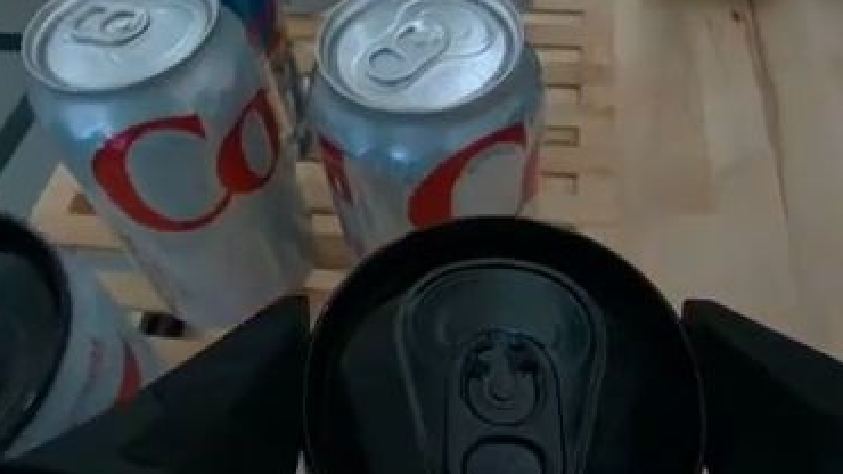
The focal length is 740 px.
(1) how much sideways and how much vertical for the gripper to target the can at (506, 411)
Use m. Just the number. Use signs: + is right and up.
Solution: -0.002, -0.003
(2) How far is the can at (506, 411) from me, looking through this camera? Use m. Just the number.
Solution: 0.098
